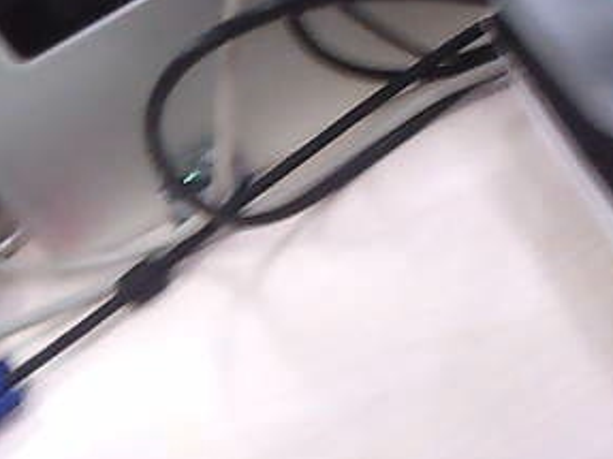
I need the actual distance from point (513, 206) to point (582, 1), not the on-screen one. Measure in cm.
approx. 12 cm

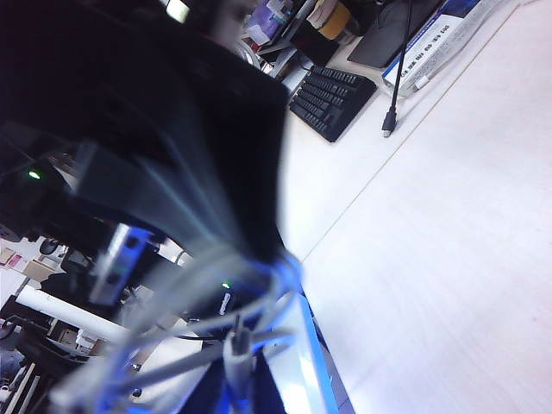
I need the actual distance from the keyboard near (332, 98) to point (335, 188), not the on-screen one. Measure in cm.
approx. 24 cm

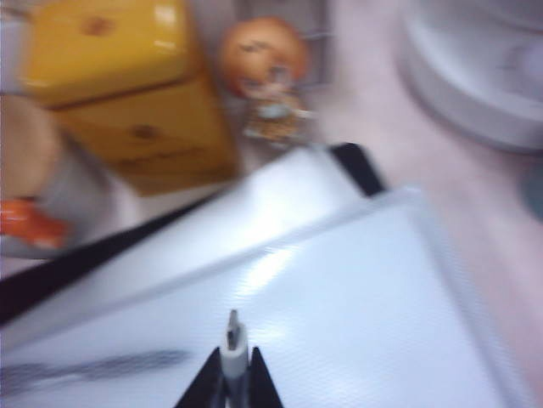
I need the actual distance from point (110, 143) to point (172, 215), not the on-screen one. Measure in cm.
approx. 8 cm

